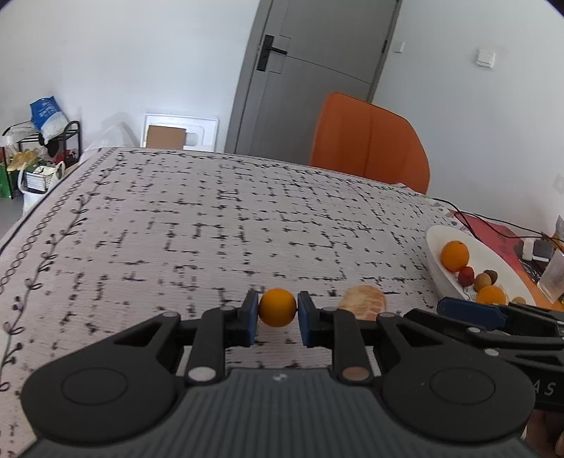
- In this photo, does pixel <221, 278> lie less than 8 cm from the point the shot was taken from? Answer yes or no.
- No.
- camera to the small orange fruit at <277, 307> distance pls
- 13.0 cm.
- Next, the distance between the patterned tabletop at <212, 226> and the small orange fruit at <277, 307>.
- Best guess: 13.8 cm.
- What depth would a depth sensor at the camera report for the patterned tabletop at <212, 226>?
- 24.4 cm.
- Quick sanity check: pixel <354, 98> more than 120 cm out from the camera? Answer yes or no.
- No.
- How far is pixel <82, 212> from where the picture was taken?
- About 21.0 cm.
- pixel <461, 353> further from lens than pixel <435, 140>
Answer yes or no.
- No.
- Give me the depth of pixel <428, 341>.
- I'd say 7.4 cm.
